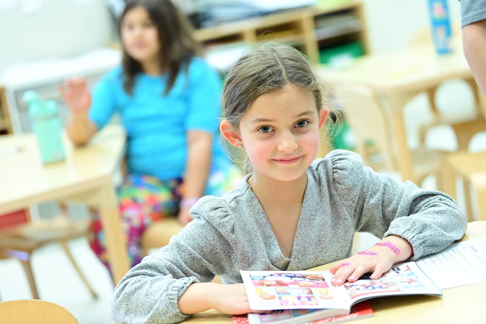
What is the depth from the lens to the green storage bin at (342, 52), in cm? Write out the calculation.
Edges: (319, 58), (363, 47)
Real span across the view ≈ 31.7 cm
Apparent span = sqrt((363 - 319)^2 + (58 - 47)^2) = 45 px
Focal length ≈ 1140 px
Distance from the camera = focal length * real span / apparent span = 1140 * 31.7 / 45 = 803.1 cm
